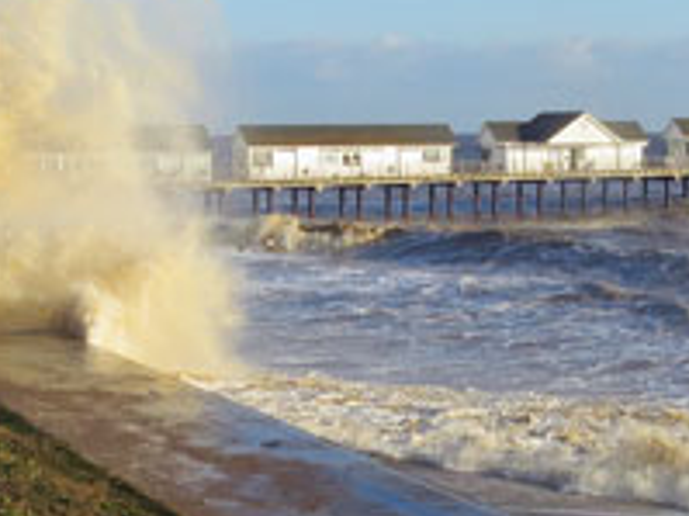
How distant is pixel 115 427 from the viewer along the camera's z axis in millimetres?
20726

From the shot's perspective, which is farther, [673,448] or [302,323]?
[302,323]

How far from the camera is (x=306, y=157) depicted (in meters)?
78.6

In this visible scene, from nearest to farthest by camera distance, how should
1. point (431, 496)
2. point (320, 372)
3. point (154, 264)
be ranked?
point (431, 496)
point (320, 372)
point (154, 264)

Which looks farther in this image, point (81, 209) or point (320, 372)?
point (81, 209)

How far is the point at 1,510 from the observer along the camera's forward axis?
12.6 meters

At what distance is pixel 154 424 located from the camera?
21076mm

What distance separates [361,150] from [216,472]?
62.7 metres

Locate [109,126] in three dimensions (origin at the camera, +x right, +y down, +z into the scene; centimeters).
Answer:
(-517, -292, 3596)

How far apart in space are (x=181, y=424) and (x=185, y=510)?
5.52 meters

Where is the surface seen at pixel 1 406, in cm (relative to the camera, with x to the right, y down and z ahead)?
(-437, 193, 2088)

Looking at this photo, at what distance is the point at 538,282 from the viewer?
4636 cm

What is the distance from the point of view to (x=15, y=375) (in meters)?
25.5

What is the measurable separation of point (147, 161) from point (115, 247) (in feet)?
15.6

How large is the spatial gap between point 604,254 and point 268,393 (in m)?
32.1

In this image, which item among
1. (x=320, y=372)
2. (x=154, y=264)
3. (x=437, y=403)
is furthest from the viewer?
(x=154, y=264)

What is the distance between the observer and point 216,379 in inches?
1037

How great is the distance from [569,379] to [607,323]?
9.21 meters

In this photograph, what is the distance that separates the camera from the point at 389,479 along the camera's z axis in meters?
17.3

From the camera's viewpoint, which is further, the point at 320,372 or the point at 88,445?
the point at 320,372

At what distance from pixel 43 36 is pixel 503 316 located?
12.2 meters

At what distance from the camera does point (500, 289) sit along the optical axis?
146ft

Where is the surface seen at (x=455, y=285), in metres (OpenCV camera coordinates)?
(3.27, 0.82, 45.94)
